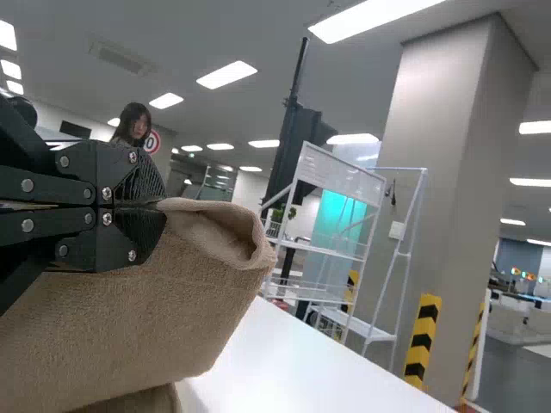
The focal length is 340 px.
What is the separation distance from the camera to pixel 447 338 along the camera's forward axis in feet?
7.482

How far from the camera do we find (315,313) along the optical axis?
246.9cm

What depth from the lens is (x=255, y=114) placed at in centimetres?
569.1

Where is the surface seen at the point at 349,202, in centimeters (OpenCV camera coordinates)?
(54.9, -1.5, 268.0)

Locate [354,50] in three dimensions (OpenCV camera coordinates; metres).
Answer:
(0.706, -1.460, 3.185)

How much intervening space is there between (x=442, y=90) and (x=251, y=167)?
20.387 ft

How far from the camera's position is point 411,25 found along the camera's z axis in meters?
2.586

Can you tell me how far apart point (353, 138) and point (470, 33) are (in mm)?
3313

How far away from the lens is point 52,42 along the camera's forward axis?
467.0cm

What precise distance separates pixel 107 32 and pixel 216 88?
1528mm

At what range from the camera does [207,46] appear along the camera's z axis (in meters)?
3.803

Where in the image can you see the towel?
(145, 318)

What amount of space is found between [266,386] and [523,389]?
4.050m

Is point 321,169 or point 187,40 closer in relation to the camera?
point 321,169

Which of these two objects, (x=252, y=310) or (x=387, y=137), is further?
(x=387, y=137)

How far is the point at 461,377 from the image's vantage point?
248.3 cm

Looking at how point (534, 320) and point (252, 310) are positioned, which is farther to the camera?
point (534, 320)

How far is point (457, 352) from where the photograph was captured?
2.391 metres
